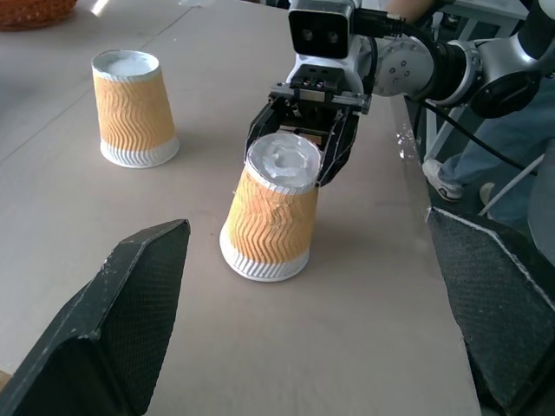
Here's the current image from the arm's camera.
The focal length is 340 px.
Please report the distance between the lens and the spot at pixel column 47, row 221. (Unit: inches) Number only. 10.4
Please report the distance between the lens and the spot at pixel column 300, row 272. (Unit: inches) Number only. 10.3
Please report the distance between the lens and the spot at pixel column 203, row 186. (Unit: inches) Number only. 12.3
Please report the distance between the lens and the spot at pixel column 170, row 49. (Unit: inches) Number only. 20.0
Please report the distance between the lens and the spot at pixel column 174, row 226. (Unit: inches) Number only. 3.5
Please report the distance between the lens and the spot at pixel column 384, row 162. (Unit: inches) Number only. 15.0
